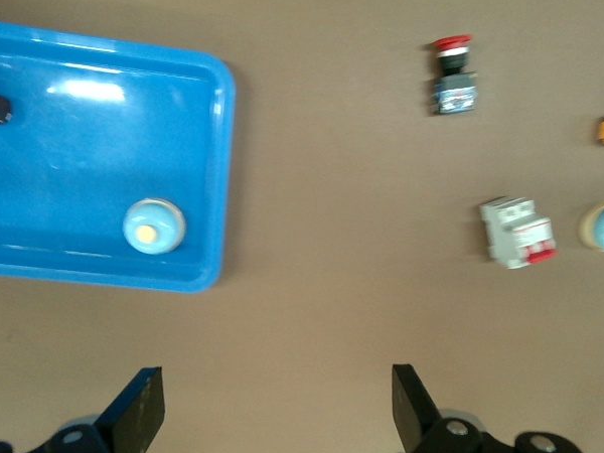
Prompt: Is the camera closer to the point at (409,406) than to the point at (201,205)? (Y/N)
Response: Y

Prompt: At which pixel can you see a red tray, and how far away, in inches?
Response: no red tray in this image

